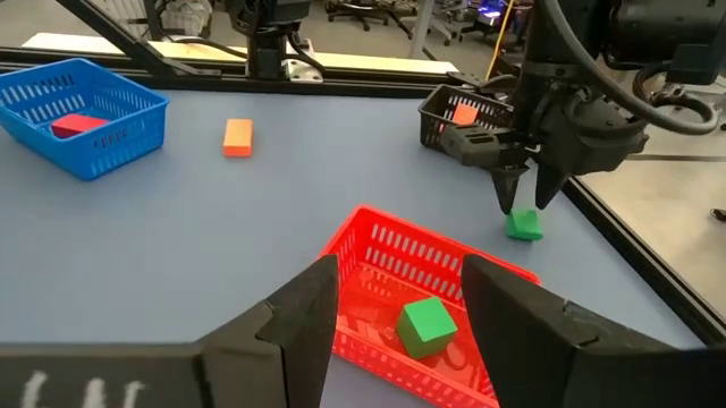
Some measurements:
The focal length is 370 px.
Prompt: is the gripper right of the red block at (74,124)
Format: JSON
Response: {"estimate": true}

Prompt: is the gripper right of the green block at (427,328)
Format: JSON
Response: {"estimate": false}

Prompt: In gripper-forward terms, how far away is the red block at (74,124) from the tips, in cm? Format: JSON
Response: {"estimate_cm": 30.0}

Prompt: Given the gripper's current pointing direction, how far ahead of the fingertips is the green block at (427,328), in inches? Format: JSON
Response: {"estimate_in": 4.6}

